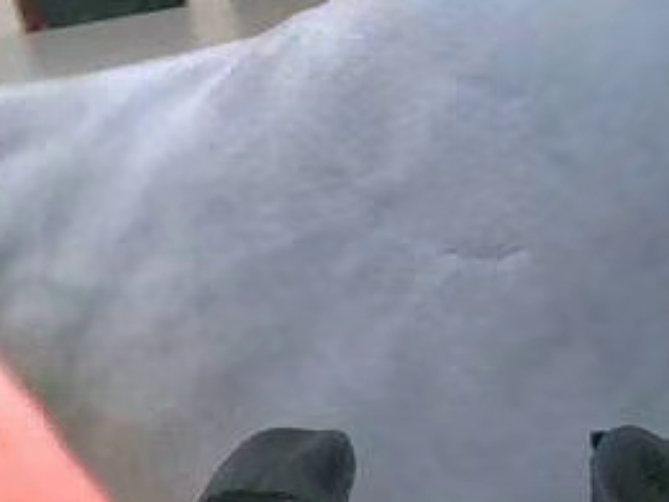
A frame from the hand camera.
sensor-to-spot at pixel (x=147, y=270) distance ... 20.5 cm
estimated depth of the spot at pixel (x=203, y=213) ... 20.3 cm
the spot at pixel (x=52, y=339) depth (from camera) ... 21.2 cm
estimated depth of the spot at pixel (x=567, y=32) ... 19.5 cm
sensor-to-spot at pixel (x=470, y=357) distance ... 19.2 cm
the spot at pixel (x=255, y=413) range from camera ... 19.8 cm
